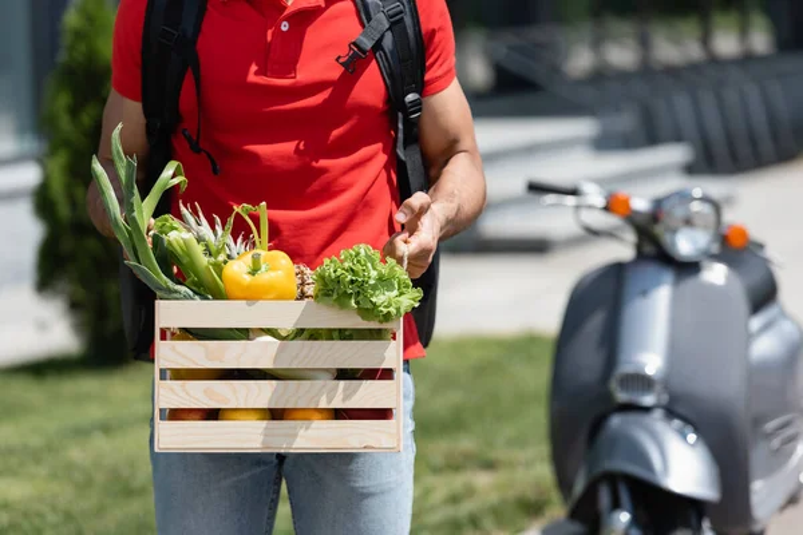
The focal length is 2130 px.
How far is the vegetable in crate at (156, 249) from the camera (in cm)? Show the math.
Endpoints: (116, 125), (204, 339)
Real span: about 37.9 cm
Span in the image = sqrt((204 - 116)^2 + (339 - 125)^2) = 231 px
Depth = focal length * real span / span in the image = 2130 * 37.9 / 231 = 349.5 cm
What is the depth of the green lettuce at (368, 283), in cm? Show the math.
Endpoints: (319, 266), (418, 304)
Real span: about 16.7 cm
Span in the image = sqrt((418 - 319)^2 + (304 - 266)^2) = 106 px
Depth = focal length * real span / span in the image = 2130 * 16.7 / 106 = 335.6 cm
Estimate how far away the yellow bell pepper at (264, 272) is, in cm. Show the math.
Endpoints: (222, 276), (296, 276)
Real span: about 12.0 cm
Span in the image = 296 - 222 = 74 px
Depth = focal length * real span / span in the image = 2130 * 12.0 / 74 = 345.4 cm
